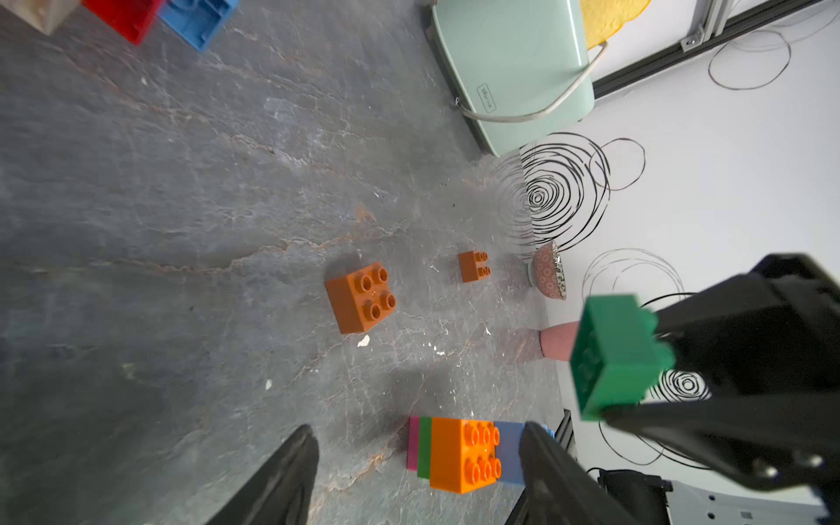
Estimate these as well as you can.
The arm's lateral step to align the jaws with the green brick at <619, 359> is 3.0 in to the right.
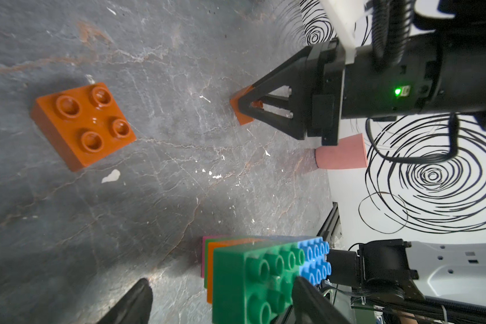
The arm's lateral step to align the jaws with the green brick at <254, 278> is 0.6 in to the right.
